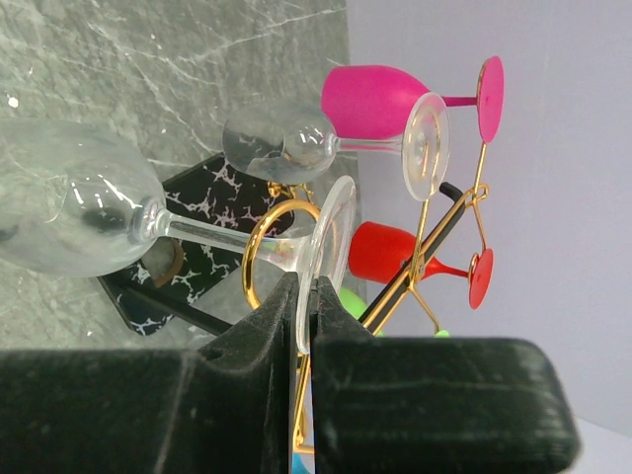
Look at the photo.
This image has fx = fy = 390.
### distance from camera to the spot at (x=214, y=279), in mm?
~479 mm.

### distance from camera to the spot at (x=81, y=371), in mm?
~33 mm.

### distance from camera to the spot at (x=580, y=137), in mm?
~480 mm.

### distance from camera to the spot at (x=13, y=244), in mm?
~150 mm.

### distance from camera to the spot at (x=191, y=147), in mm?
~446 mm.

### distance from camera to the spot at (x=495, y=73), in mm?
~358 mm.

